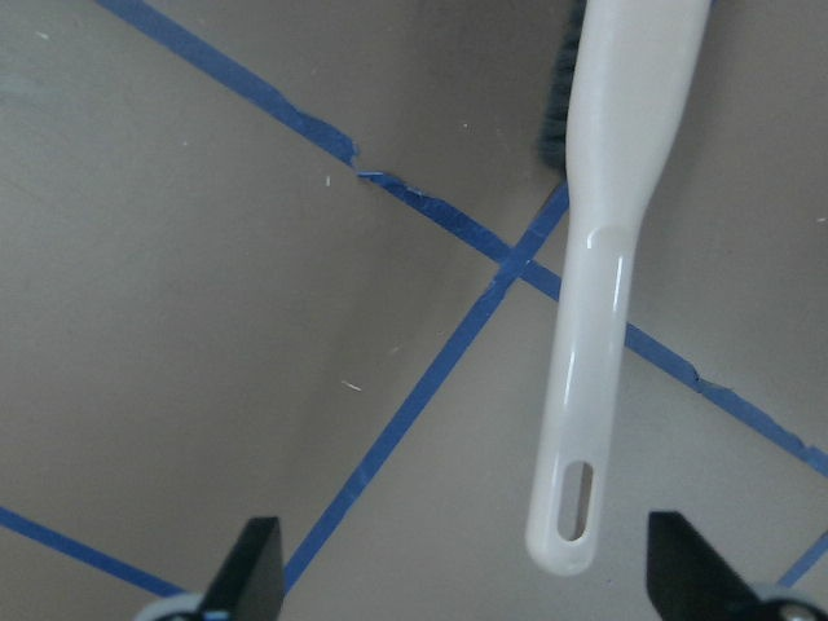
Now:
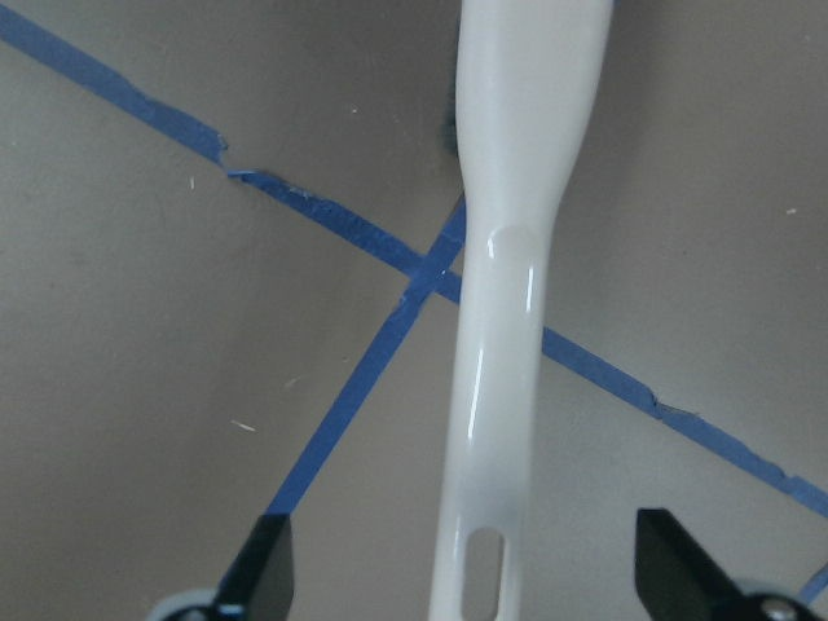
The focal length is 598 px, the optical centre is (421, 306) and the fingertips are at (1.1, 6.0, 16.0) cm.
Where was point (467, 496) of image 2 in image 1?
[565, 436]
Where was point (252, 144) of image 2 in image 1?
[380, 150]
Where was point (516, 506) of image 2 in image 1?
[604, 445]
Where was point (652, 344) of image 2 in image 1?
[698, 328]
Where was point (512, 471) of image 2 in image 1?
[601, 419]
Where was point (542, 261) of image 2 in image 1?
[631, 256]
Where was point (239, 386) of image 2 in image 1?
[351, 352]
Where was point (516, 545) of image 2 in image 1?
[602, 476]
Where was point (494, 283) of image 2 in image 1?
[593, 273]
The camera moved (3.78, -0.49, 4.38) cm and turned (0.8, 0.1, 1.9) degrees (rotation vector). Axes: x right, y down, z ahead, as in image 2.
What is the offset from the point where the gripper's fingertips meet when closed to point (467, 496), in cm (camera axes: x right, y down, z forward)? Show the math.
Match in image 1: (565, 436)
Lens distortion: small
With the camera's turn undone = (565, 436) rotated by (-0.8, -0.1, -1.9) degrees = (569, 440)
Disparity in x = 569 − 467 = 102 px
Pixels from centre = 569 − 421 = 148 px
Depth = (focal length × move right − pixels from centre × move ahead) ÷ disparity = (598 × 3.78 − 148 × 4.38) ÷ 102 = (2260.44 − 648.24) ÷ 102 = 1612.2 ÷ 102 = 15.8 cm
Right of the camera = (x − centre x) × depth ÷ focal length = (467 − 421) × 15.8 ÷ 598 = 1.2 cm
Down from the camera = (y − centre y) × depth ÷ focal length = (496 − 306) × 15.8 ÷ 598 = 5.0 cm
Offset = (right, down, depth) − fingertips = (1.2, 5.0, 15.8) − (1.1, 6.0, 16.0) = (0.1, -1.0, -0.2) cm
Is that point where the fingertips would close? yes
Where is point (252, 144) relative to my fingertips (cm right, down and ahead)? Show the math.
Match in image 1: (380, 150)
Lens distortion: small
With the camera's turn undone = (380, 150) rotated by (-0.8, -0.1, -1.9) degrees = (374, 160)
Disparity in x = 374 − 252 = 122 px
Pixels from centre = 374 − 421 = -47 px
Depth = (focal length × move right − pixels from centre × move ahead) ÷ disparity = (598 × 3.78 − (-47) × 4.38) ÷ 122 = (2260.44 − (-205.86)) ÷ 122 = 2466.3 ÷ 122 = 20.2 cm
Right of the camera = (x − centre x) × depth ÷ focal length = (252 − 421) × 20.2 ÷ 598 = -5.7 cm
Down from the camera = (y − centre y) × depth ÷ focal length = (144 − 306) × 20.2 ÷ 598 = -5.5 cm
Offset = (right, down, depth) − fingertips = (-5.7, -5.5, 20.2) − (1.1, 6.0, 16.0) = (-6.8, -11.5, 4.2) cm
Is that point where the fingertips would close? no
